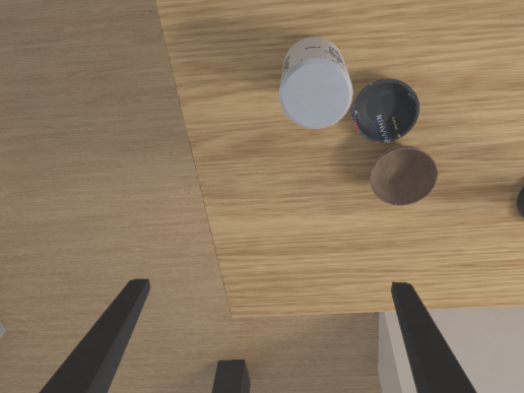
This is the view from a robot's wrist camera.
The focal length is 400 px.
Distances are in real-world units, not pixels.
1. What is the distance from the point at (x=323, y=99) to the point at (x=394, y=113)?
156 mm
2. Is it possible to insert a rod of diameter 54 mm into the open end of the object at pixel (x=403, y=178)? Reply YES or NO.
YES
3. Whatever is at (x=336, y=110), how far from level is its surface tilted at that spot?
2°
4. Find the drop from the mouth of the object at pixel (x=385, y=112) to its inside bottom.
21 mm
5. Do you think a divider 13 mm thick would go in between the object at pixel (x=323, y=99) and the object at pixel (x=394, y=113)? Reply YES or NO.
YES
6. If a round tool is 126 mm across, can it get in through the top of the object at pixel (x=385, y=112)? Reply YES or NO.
NO
